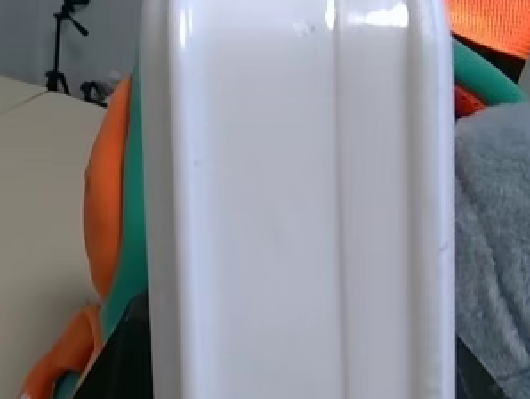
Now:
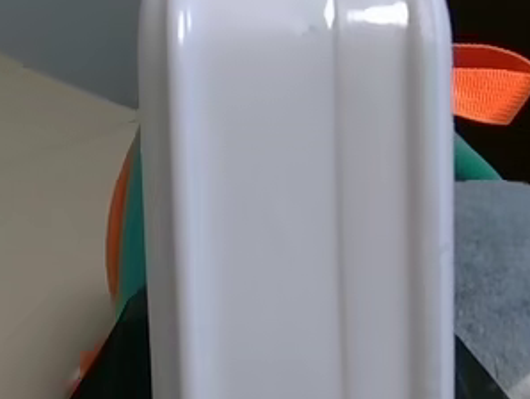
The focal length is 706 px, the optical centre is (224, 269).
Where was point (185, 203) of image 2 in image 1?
moved
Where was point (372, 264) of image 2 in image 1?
moved
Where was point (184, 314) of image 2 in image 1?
moved
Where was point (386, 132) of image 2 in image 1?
moved
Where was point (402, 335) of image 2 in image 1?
moved
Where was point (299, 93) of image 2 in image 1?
moved
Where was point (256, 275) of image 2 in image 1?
moved
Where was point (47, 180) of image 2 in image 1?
out of view
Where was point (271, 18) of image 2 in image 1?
moved
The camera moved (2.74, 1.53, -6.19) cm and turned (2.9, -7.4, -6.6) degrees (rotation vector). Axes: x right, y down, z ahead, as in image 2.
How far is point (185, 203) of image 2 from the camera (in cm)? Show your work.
In image 1: it moved, so can't triangulate
Depth by eye: about 6.7 cm
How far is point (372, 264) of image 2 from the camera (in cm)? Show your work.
In image 1: it moved, so can't triangulate
Depth by eye: about 7.0 cm
